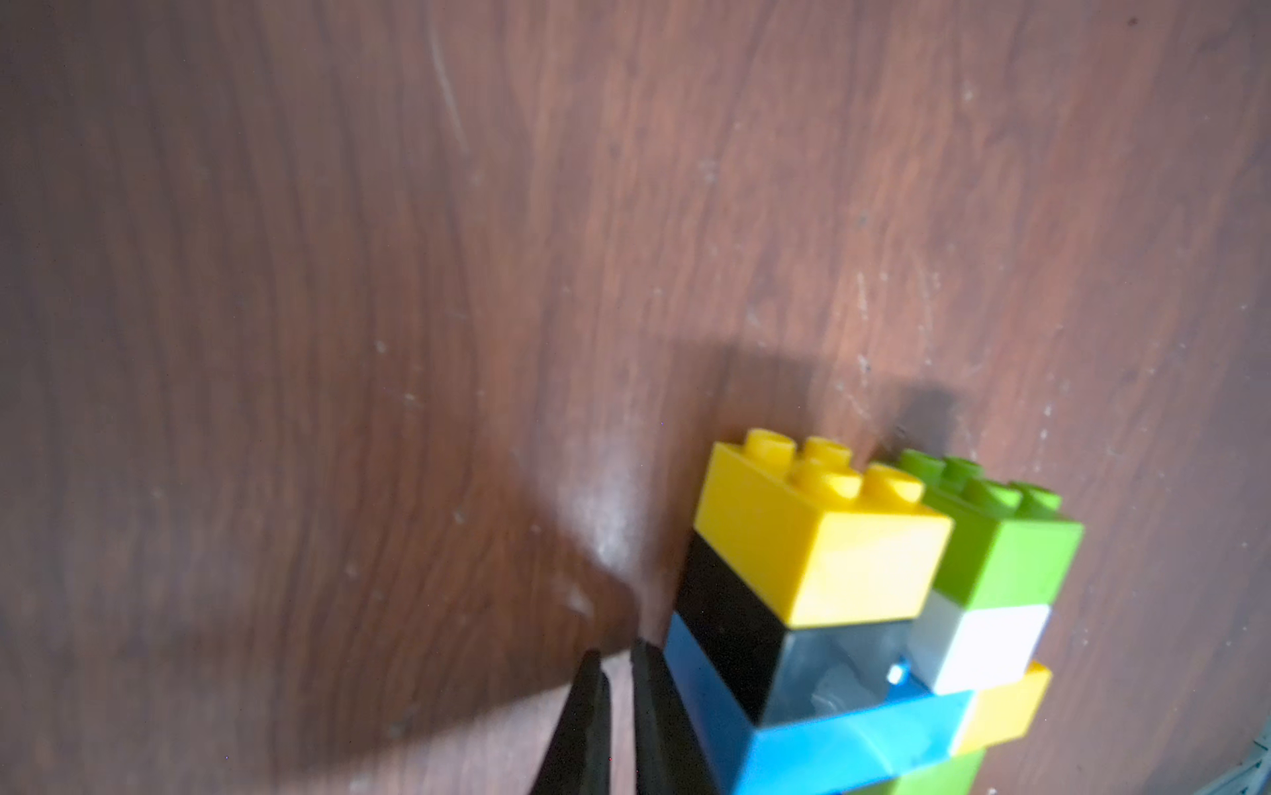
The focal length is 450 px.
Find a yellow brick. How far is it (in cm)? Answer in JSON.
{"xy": [831, 539], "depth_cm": 7.3}
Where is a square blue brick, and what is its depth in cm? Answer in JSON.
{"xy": [823, 754], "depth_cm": 8.5}
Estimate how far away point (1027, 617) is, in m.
0.099
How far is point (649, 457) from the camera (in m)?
0.091
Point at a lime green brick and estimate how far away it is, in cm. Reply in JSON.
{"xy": [1013, 542], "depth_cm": 9.1}
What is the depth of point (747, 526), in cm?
8.5
